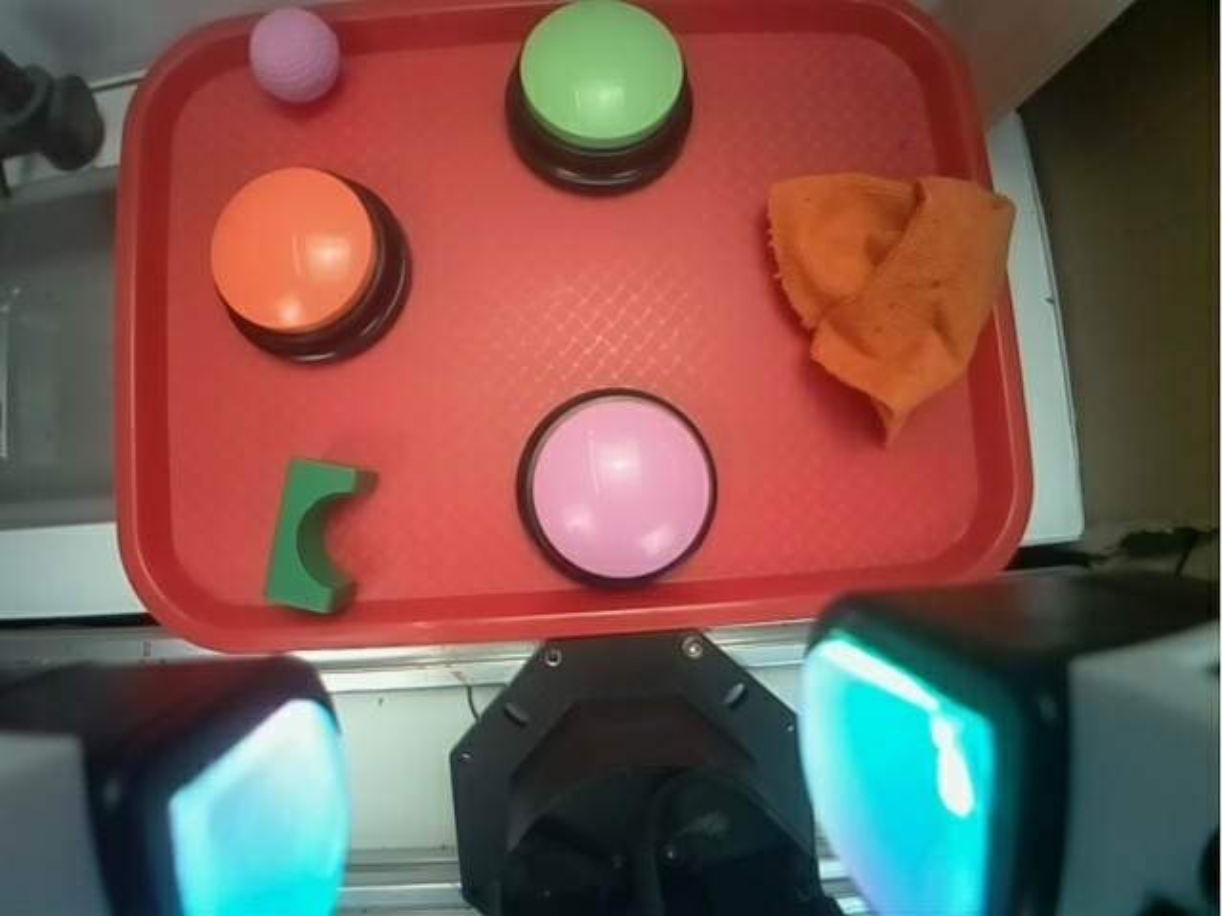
**Width of the pink button near (619, 489) greater than 3.4 centimetres? True or false?**
true

**Estimate depth: the pink button near (619, 489). Use centimeters. Roughly is fine. Don't use digits.**
twenty-five centimetres

**How far back from the lens is the green button near (602, 75) (centimeters)? Roughly is fine. Don't use digits.**
twenty-six centimetres

